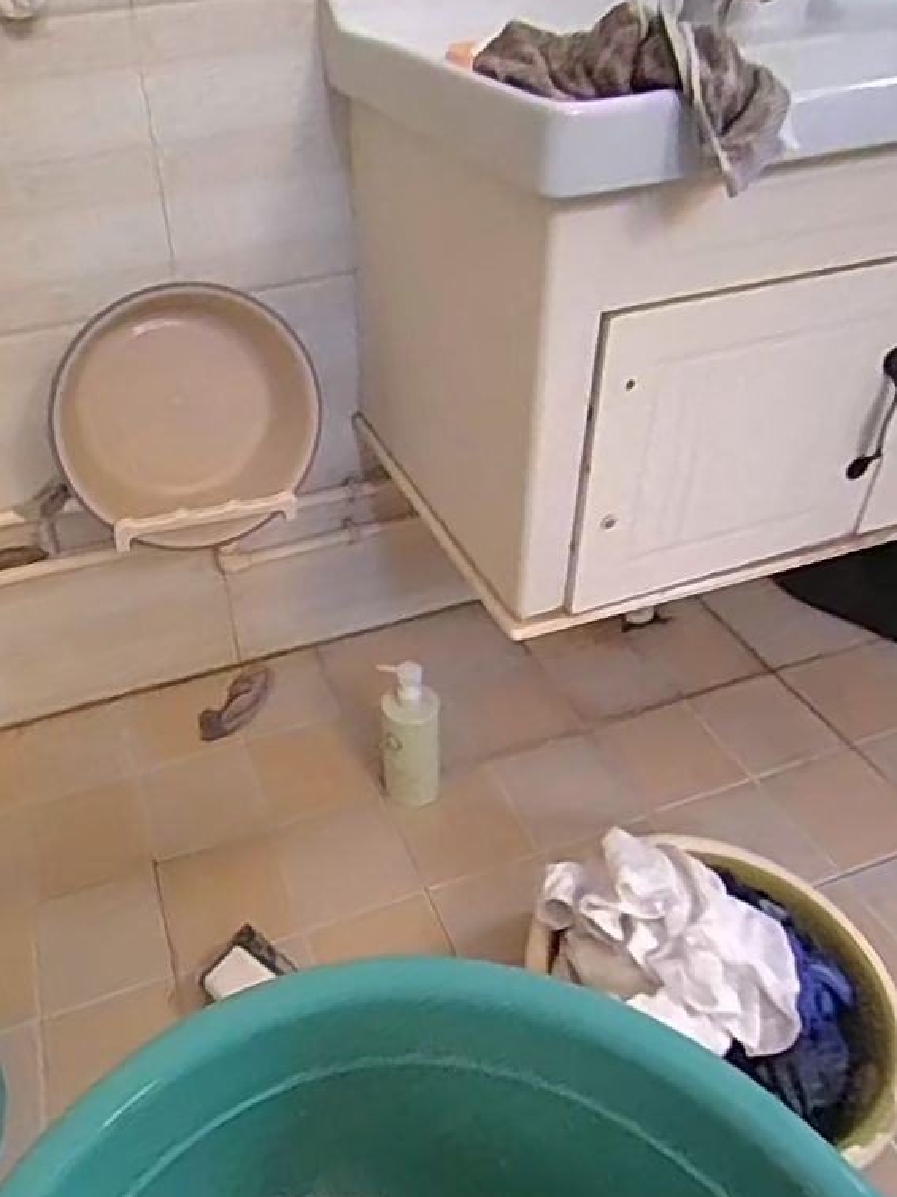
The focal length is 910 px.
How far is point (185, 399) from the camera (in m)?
0.96
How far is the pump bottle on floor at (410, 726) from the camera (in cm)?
113.4
